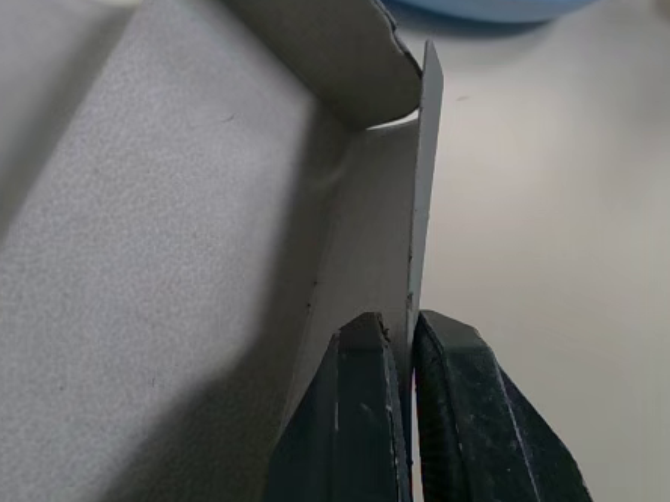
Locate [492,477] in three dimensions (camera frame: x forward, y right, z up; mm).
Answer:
(60, 16, -24)

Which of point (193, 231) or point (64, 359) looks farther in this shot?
point (193, 231)

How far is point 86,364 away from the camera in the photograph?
0.087 m

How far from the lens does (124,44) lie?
0.115 meters

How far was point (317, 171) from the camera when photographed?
0.136 meters

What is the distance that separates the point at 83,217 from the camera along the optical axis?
0.314 ft

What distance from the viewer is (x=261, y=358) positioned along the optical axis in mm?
107

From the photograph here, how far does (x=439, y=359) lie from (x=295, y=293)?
1.91 inches

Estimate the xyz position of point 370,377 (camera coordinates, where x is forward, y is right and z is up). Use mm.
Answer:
(73, 4, -16)

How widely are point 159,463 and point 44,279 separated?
0.032m

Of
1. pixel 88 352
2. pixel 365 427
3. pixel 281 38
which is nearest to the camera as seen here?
pixel 365 427

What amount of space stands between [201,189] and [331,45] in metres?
0.046

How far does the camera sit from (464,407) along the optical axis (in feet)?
0.222

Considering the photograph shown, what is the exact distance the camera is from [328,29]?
0.424ft

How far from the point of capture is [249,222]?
119 mm

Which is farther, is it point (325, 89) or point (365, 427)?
point (325, 89)

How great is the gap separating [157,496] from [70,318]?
0.097 ft

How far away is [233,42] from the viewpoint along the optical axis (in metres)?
0.133

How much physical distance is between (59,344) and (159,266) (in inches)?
0.88

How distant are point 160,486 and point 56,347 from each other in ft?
0.084

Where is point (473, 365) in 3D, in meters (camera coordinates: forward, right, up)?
(0.074, 0.017, -0.015)

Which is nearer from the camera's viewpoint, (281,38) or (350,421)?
(350,421)

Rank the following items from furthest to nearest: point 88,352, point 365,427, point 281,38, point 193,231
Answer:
1. point 281,38
2. point 193,231
3. point 88,352
4. point 365,427
